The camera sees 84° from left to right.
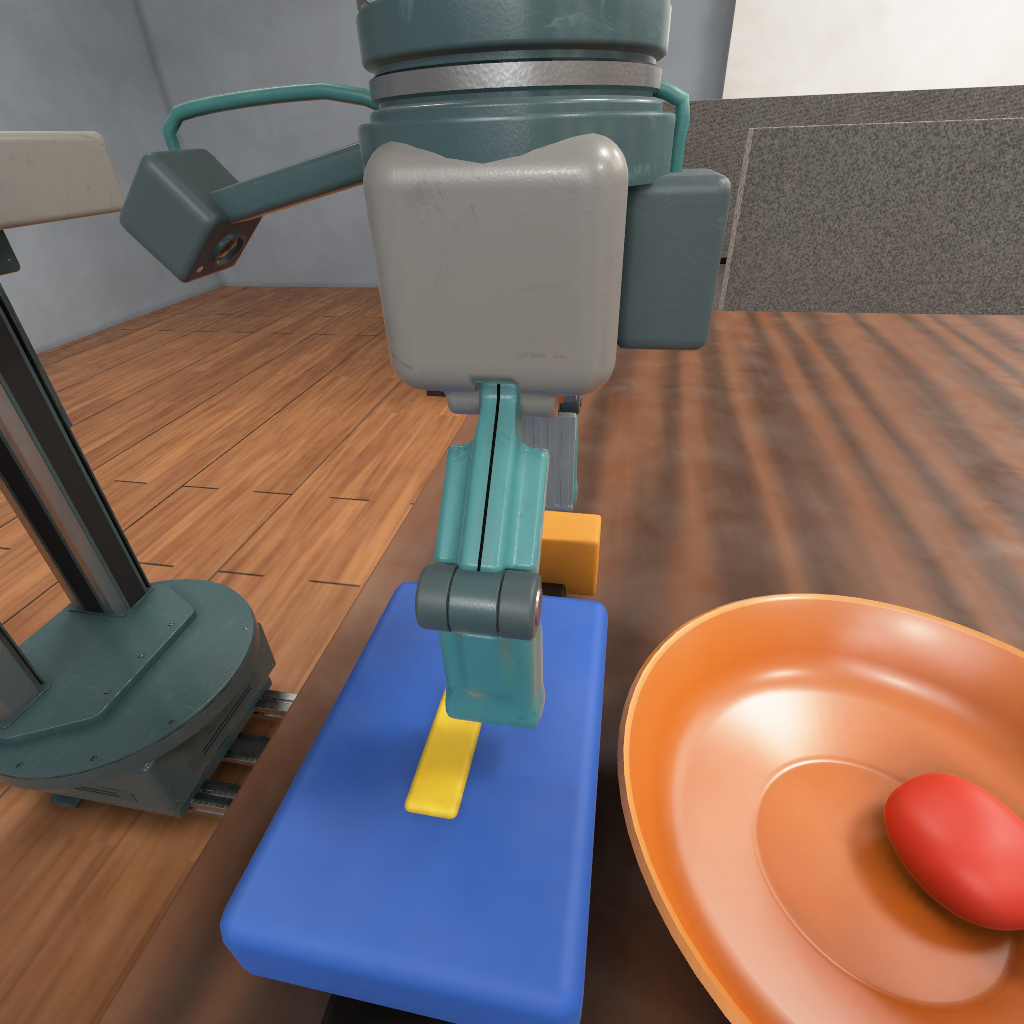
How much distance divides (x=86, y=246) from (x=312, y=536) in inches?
132.16

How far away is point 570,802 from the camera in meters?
0.153

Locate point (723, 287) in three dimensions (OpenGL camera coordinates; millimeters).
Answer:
(401, 425, -1064)

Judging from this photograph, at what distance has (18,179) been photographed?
2.039ft

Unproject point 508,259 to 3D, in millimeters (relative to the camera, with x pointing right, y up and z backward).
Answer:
(-1, 49, -109)

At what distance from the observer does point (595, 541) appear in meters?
0.268

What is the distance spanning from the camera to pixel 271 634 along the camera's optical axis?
1356 millimetres

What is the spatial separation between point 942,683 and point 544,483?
20.9 centimetres

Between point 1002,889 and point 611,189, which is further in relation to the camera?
point 1002,889

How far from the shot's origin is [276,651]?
4.298 feet

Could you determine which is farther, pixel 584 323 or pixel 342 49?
pixel 342 49

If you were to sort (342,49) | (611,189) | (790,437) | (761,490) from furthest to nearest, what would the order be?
(342,49)
(790,437)
(761,490)
(611,189)

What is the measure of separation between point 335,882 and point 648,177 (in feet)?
0.575

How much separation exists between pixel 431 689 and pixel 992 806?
0.600ft

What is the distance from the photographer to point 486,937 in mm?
128

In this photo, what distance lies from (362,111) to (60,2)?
5.728 ft

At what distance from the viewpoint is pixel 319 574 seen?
1540 mm

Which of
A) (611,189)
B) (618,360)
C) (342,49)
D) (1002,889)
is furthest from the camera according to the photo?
(342,49)

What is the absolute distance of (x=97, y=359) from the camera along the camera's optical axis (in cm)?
321.5

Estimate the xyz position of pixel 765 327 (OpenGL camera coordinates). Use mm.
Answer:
(335, 244, -742)

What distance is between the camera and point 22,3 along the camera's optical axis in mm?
3119

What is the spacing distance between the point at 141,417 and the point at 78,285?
6.051 ft

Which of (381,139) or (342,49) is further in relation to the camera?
(342,49)
